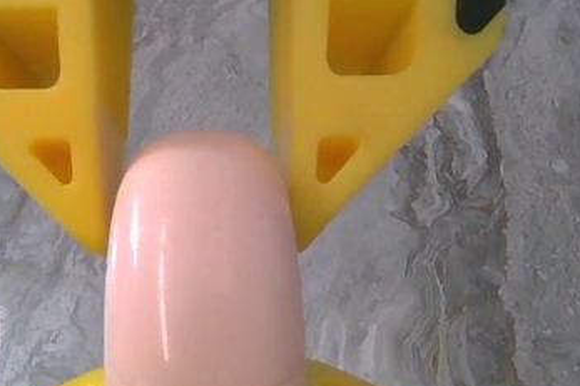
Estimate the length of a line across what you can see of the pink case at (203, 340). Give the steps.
True size: about 1.9 cm
Edges: (104, 340), (305, 340)
Size in pixels = 305 - 104 = 201 px
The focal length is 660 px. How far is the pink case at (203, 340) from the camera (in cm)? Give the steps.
Distance from the camera = focal length * true size / size in pixels = 660 * 1.9 / 201 = 6.2 cm
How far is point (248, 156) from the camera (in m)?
0.067
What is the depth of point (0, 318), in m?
0.350
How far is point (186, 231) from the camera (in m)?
0.061
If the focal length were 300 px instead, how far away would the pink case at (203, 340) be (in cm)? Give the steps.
Distance from the camera = focal length * true size / size in pixels = 300 * 1.9 / 201 = 2.8 cm
